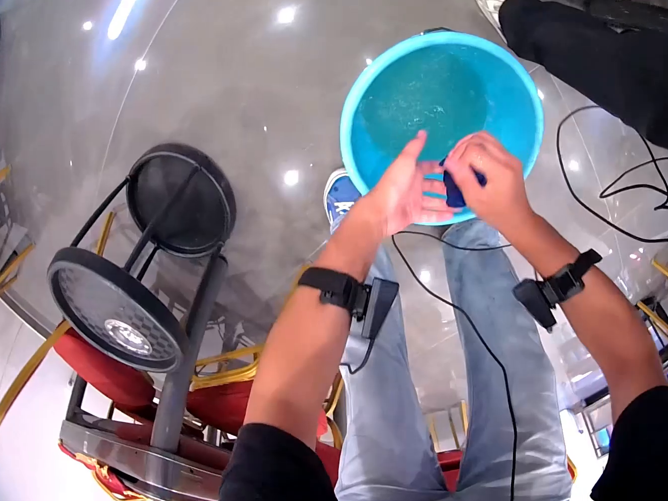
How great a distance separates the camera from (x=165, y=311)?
48.2cm

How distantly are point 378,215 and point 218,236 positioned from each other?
613 mm

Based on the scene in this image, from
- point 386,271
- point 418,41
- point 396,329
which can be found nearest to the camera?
point 418,41

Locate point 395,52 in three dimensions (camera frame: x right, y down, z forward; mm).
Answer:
(67, -256, 334)

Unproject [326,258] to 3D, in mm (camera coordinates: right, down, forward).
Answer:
(-8, 9, 336)

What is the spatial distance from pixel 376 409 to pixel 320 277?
0.803 feet

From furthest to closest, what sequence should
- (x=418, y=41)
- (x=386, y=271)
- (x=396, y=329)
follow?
(x=386, y=271) > (x=396, y=329) > (x=418, y=41)

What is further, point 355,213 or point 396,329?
point 396,329

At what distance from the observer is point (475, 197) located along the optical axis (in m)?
0.319

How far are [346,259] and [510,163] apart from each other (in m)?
0.210

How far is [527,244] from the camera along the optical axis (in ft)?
1.026

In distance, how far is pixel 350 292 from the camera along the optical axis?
32.3 centimetres

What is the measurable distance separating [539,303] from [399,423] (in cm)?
27.3

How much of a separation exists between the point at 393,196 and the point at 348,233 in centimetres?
7.2

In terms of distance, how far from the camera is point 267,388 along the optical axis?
27.9 centimetres

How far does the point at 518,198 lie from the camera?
0.301 meters

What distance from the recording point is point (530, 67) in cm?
53.2

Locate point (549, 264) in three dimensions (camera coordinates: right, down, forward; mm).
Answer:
(253, 17, 301)

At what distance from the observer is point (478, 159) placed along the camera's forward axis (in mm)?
298

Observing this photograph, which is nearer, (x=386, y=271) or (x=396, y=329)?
(x=396, y=329)

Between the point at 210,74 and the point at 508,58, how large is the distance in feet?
1.974

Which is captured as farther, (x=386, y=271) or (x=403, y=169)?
(x=386, y=271)

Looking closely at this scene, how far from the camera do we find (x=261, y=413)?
0.266m
